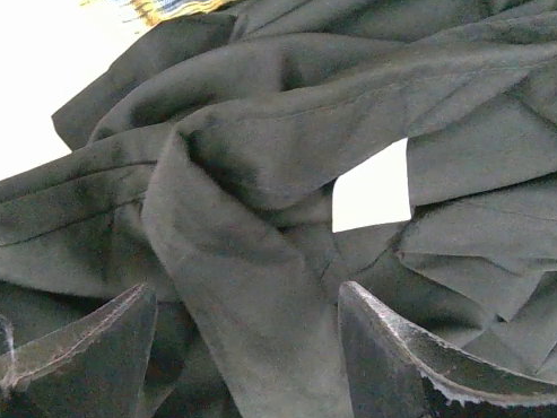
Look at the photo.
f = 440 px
Of the spot at pixel x=424, y=359 and the spot at pixel x=476, y=166, the more remote from the camera is the spot at pixel x=476, y=166.
Of the spot at pixel x=173, y=401 and the spot at pixel x=20, y=271, the more remote from the camera is the spot at pixel x=173, y=401.
From the viewpoint of this photo, the spot at pixel x=253, y=278 is 154 mm away.
The depth of the spot at pixel x=458, y=118 is 153 mm.
The distance from the spot at pixel x=253, y=278 to the spot at pixel x=20, y=271 is 74 mm.
